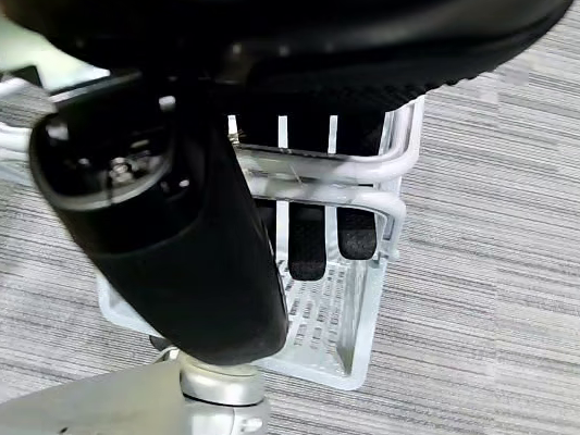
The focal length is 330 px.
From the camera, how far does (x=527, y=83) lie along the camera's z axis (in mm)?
839

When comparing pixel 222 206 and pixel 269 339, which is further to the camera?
pixel 269 339

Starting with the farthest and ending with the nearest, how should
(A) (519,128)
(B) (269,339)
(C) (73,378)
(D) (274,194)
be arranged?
(A) (519,128) → (C) (73,378) → (D) (274,194) → (B) (269,339)

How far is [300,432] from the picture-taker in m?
0.574

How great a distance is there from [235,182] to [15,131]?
156 mm

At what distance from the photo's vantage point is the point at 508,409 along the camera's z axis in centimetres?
60.9

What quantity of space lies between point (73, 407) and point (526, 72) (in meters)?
1.089

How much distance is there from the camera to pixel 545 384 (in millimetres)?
627

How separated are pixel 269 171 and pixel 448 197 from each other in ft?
2.325

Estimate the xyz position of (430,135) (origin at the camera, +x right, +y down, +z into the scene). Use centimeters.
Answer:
(32.6, -19.2, 77.4)

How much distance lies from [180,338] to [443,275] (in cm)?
69.3

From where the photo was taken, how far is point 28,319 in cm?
59.3

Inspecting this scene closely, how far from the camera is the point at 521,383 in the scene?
62.4 cm

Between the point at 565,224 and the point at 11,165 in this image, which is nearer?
the point at 11,165

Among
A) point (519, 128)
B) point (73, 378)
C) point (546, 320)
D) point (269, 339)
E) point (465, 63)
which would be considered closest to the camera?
point (465, 63)

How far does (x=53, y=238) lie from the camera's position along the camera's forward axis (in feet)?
2.088

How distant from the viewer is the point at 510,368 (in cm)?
63.1

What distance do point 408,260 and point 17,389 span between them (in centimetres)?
75.2

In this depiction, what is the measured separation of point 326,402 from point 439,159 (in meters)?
0.563

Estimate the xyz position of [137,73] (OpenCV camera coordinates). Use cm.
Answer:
(-2.3, -2.2, 5.0)

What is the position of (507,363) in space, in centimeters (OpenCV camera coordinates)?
(41.2, 27.7, 63.3)

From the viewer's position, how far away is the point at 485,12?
0.042 metres

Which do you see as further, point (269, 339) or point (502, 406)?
point (502, 406)
